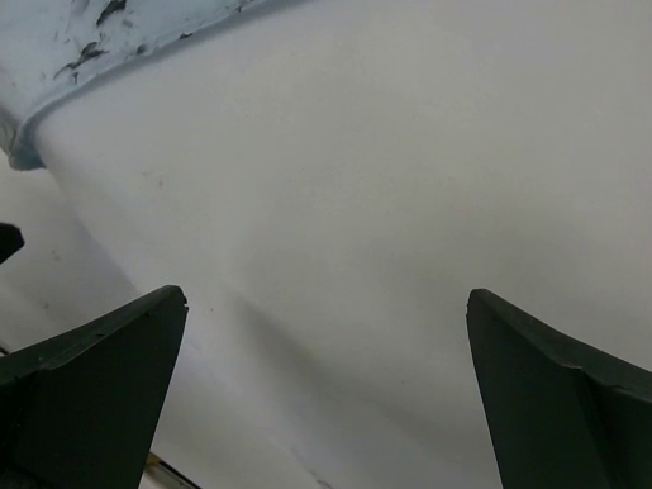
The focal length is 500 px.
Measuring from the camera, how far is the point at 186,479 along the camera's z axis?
0.383 metres

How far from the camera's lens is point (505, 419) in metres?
0.114

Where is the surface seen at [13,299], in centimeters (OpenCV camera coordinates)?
(-24.3, 4.3, 39.2)

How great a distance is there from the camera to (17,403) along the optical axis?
0.077m

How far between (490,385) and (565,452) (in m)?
0.043

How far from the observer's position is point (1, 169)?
38.4cm

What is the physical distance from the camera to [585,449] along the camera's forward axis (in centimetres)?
7.7

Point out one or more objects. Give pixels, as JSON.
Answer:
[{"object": "plump white rectangular fabric pillow", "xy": [432, 164]}]

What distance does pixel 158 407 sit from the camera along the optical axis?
133 millimetres

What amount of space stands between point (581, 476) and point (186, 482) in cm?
36.5

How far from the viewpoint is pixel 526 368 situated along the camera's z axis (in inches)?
3.97

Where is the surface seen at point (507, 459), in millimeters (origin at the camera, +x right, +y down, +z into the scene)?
(42, 49, 114)

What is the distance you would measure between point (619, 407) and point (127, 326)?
97 millimetres

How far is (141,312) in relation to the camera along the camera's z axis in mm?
122

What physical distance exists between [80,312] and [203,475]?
0.155 m
